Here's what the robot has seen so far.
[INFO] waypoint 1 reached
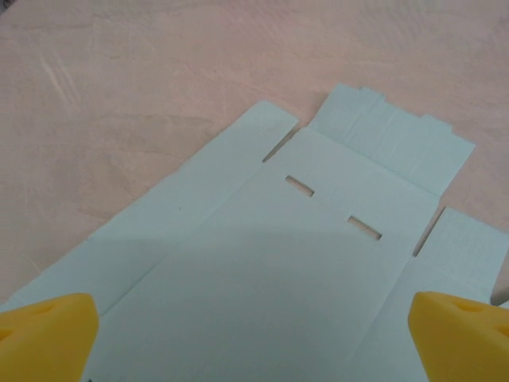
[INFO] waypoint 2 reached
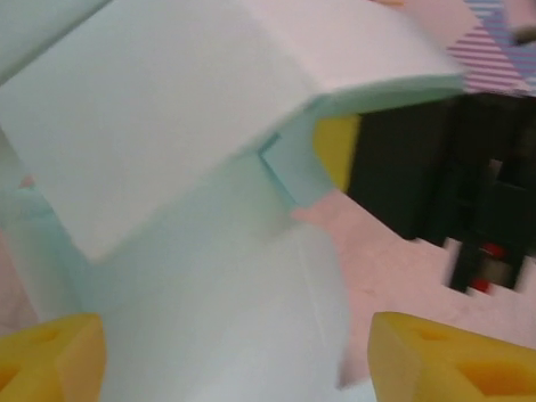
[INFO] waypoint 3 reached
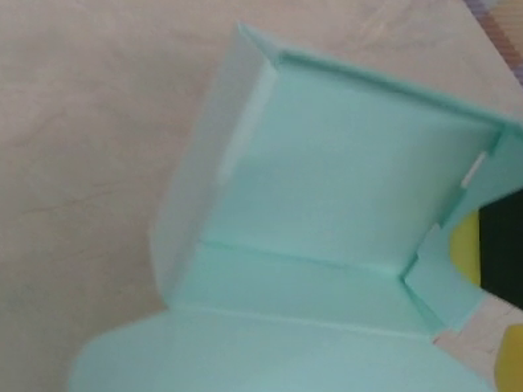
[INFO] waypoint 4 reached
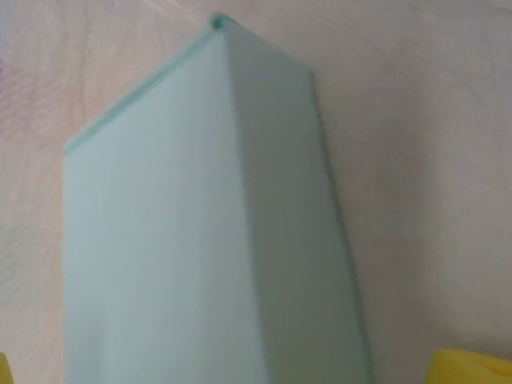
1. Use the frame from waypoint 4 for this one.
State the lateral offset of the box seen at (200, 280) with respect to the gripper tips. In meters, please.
Left 0.004 m
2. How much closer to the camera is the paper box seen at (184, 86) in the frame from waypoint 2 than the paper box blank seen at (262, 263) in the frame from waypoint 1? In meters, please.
0.096 m
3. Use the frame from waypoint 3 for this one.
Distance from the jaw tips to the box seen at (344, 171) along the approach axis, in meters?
0.141 m
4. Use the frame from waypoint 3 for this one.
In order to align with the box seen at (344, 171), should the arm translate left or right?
Right
